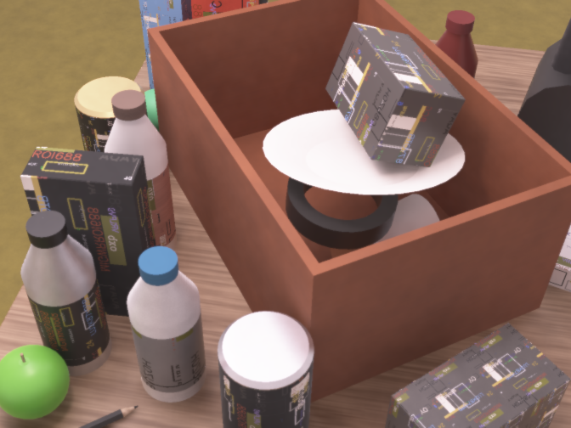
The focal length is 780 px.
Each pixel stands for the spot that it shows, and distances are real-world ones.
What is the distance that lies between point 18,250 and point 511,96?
1.288 metres

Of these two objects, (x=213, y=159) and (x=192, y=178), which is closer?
(x=213, y=159)

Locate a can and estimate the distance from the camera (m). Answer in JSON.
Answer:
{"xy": [265, 372], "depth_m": 0.578}

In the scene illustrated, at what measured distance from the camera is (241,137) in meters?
0.953

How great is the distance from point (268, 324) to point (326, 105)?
1.449 ft

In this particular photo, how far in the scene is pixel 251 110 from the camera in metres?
0.936

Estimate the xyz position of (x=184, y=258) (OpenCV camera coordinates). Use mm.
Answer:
(-105, 46, 810)

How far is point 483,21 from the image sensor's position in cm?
270.3

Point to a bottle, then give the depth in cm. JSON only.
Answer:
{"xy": [166, 328], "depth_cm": 61.4}

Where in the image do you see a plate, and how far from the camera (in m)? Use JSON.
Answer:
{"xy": [346, 162], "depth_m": 0.751}

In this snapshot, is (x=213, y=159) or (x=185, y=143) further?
(x=185, y=143)

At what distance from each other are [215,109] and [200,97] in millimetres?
184

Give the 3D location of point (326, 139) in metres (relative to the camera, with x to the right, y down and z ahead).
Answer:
(0.042, -0.076, 0.795)

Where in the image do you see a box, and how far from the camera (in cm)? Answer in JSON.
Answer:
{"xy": [97, 211], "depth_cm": 65.7}

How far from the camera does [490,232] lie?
638 millimetres

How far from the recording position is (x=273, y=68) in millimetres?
909

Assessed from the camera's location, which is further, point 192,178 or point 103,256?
point 192,178

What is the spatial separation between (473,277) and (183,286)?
0.250 meters

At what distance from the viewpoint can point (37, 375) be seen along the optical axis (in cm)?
64.0

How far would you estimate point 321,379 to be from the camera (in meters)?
0.669

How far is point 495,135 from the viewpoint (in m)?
0.737
